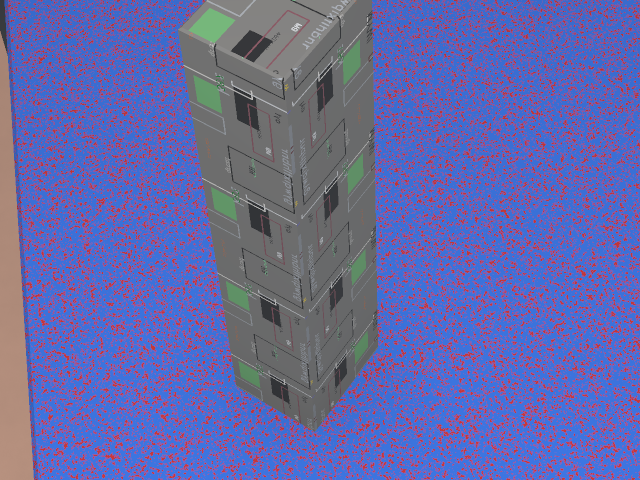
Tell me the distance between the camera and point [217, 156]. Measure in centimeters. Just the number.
48.7
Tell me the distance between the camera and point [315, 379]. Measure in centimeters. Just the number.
57.1
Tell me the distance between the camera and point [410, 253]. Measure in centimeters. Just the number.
64.4
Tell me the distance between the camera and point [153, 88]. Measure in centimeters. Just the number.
70.1
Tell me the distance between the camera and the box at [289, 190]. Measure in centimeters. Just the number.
47.6
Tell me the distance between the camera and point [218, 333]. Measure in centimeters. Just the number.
62.6
